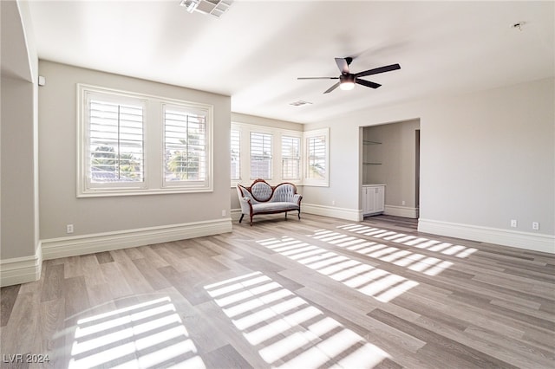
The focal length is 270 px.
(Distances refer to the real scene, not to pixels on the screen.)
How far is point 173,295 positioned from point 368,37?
346cm

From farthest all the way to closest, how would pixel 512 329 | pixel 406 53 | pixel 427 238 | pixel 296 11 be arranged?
pixel 427 238 → pixel 406 53 → pixel 296 11 → pixel 512 329

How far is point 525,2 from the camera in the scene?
2.38 m

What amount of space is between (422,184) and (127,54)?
5719 millimetres

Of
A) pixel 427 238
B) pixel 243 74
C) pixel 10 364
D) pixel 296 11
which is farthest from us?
pixel 427 238

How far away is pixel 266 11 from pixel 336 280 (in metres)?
2.88

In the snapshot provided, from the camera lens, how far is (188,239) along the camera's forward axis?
4965mm

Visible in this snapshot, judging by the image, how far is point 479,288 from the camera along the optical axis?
9.41 ft

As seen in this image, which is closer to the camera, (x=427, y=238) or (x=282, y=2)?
(x=282, y=2)

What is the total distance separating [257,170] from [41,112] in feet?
15.0

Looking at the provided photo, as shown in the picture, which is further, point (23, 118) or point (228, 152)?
point (228, 152)

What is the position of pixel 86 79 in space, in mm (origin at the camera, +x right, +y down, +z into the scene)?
(-2873, -1583, 4066)

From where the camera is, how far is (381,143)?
830cm

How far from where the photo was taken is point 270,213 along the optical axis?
662cm

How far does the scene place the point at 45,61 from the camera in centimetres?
378

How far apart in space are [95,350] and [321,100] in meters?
5.28

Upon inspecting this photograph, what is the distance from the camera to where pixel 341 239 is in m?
4.99

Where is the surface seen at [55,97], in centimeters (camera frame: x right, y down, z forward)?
(-315, -124, 385)

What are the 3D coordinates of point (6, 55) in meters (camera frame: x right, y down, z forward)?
(-2.41, -1.15, 2.40)

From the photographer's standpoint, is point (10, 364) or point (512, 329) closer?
point (10, 364)

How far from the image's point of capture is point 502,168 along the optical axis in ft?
15.3

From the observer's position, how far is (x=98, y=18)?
2.74 meters

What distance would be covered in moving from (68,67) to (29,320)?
344 centimetres
